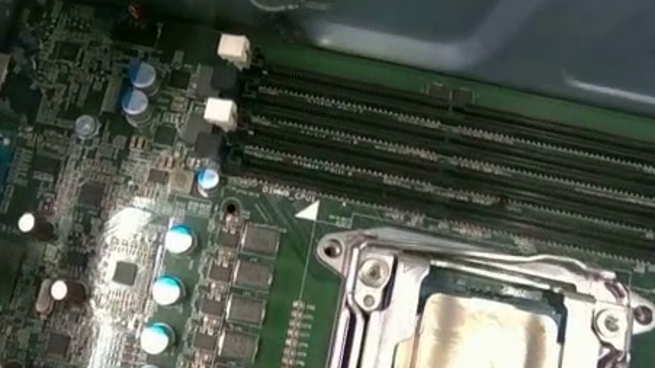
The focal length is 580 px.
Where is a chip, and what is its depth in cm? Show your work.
Position in the image: (244, 310)
Edges: (228, 306), (264, 315)
Apparent size = sqrt((264 - 228)^2 + (315 - 306)^2) = 37 px
Physical size: about 1.0 cm
Depth = focal length * physical size / apparent size = 580 * 1.0 / 37 = 15.7 cm
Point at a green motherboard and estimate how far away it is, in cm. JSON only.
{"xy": [115, 182], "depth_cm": 17.6}
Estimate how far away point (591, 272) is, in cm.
16.9
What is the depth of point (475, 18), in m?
0.16
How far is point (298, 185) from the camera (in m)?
0.17
